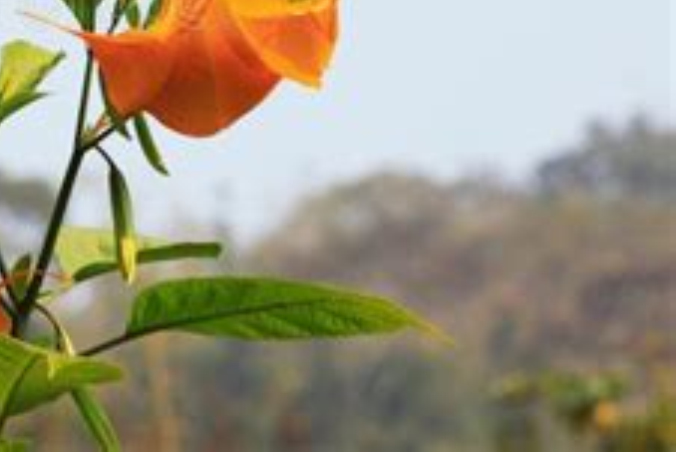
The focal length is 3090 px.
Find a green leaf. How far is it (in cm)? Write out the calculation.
Position in the image: (264, 309)
Endpoints: (133, 306), (435, 330)
Size in the image = sqrt((435 - 133)**2 + (330 - 306)**2) = 303 px
Real size ~ 15.7 cm
Depth = focal length * real size / size in the image = 3090 * 15.7 / 303 = 160.1 cm
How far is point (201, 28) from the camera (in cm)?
145.2
